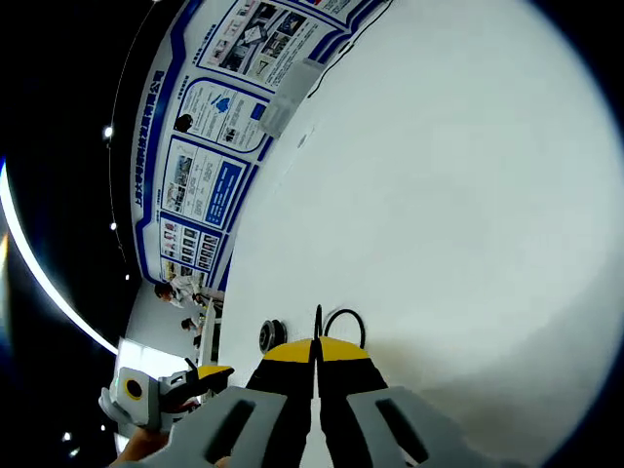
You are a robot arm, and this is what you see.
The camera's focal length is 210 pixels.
Farther one, the point at [177, 363] or the point at [419, 255]? Answer in JSON.
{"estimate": "point at [177, 363]"}

Please estimate how far the point at [416, 99] lies from the point at [179, 365]. (Unit: centimeters) A rough figure will do. Answer in JSON.
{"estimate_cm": 453}

Depth of the point at [401, 225] from the viewer, in centimeters? A rough figure will do. Answer in JSON.
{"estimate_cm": 12}

